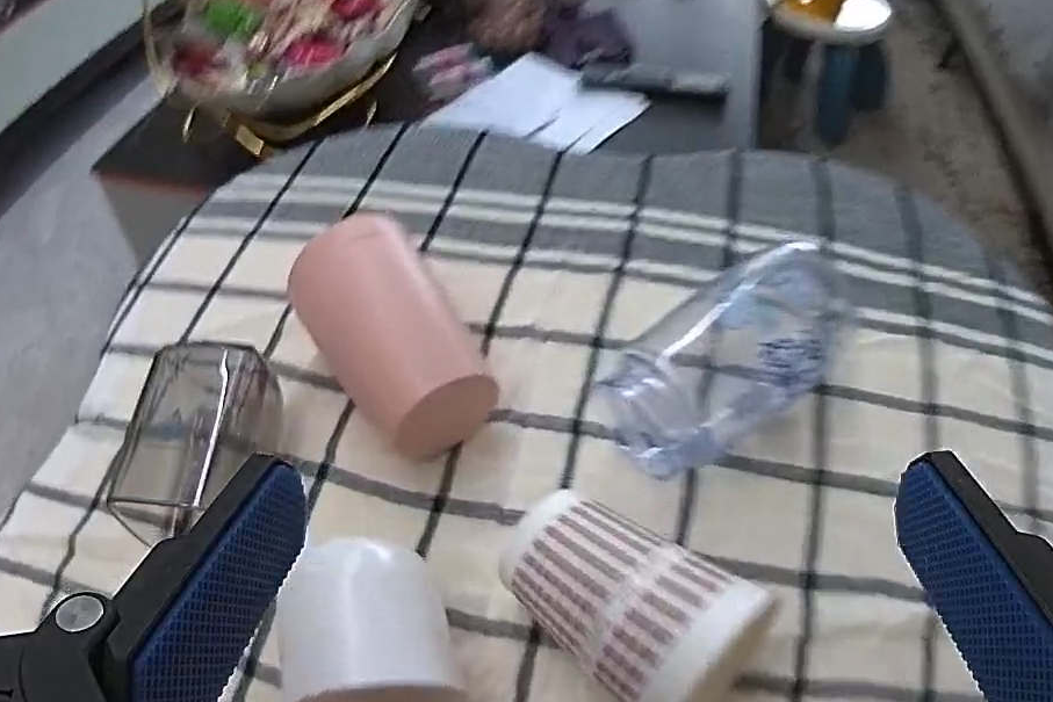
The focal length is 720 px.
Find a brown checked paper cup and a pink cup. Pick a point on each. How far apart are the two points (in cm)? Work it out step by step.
Brown checked paper cup: pixel (657, 623), depth ≈ 21.1 cm
Pink cup: pixel (387, 330), depth ≈ 30.6 cm
Difference across the image ≈ 14.2 cm
Depth difference = 30.6 - 21.1 = 9.5 cm
Distance = √(difference across the image² + depth difference²) = √(14.2² + 9.5²) = 17.1 cm
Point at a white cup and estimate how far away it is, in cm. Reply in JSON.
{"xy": [367, 655], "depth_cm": 19.7}
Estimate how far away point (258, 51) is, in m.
0.616
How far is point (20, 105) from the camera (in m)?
1.176
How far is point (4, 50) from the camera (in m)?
1.087
